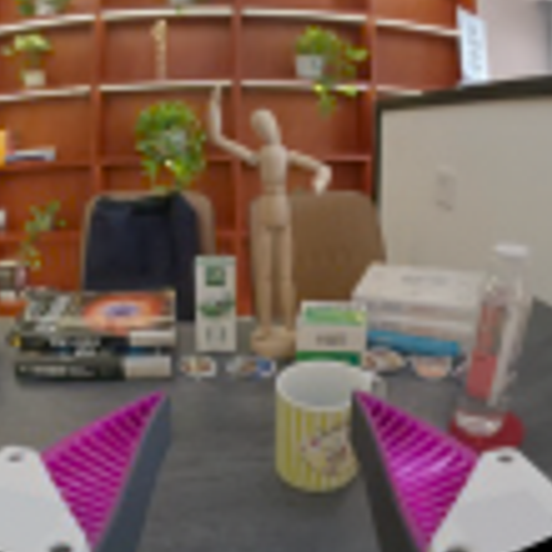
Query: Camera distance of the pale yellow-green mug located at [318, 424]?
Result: 323 millimetres
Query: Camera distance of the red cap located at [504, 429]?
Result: 399 millimetres
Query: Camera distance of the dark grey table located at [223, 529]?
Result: 304 millimetres
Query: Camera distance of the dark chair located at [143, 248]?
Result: 1129 millimetres
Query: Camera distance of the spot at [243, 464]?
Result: 385 millimetres
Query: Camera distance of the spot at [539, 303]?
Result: 721 millimetres
